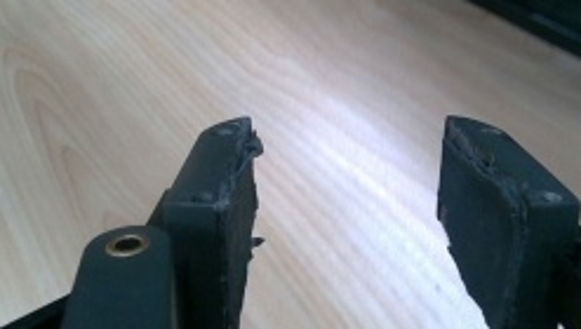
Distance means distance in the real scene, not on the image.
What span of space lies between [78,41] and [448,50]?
0.800ft

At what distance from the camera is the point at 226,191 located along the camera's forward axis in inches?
3.10

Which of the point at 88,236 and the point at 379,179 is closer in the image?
the point at 379,179

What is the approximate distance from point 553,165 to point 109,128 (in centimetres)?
23.7

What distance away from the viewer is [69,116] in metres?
0.315

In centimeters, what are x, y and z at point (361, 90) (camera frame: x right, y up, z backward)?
(3.8, 4.0, -27.0)

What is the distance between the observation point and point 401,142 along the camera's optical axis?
24.9cm

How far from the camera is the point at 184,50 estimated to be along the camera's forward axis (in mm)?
319

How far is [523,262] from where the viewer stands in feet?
0.238

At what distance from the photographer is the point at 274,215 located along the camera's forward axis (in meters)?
0.247

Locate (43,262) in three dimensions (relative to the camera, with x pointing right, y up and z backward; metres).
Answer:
(-0.126, -0.049, -0.268)

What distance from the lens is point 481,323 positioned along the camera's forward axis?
0.201m

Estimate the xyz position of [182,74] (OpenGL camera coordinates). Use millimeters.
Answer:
(-65, 55, -308)

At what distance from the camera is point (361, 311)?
8.47 inches

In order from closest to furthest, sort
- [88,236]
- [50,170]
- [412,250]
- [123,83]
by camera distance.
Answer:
[412,250] < [88,236] < [50,170] < [123,83]

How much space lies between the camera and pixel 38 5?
38.2cm

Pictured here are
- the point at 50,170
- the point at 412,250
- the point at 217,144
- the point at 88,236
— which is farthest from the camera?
the point at 50,170

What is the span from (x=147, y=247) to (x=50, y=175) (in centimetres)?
25.3

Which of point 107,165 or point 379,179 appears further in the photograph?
point 107,165

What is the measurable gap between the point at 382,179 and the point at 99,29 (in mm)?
228

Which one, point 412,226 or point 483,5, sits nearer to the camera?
point 412,226

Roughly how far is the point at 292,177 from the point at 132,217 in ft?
0.280

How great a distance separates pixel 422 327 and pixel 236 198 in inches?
5.95
